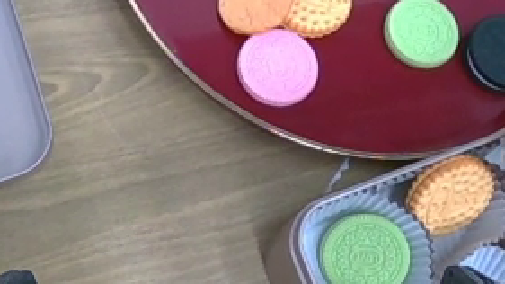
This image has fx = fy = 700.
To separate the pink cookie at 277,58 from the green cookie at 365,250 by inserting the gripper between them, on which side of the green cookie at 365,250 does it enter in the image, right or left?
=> left
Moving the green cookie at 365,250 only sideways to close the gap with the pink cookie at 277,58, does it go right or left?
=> left
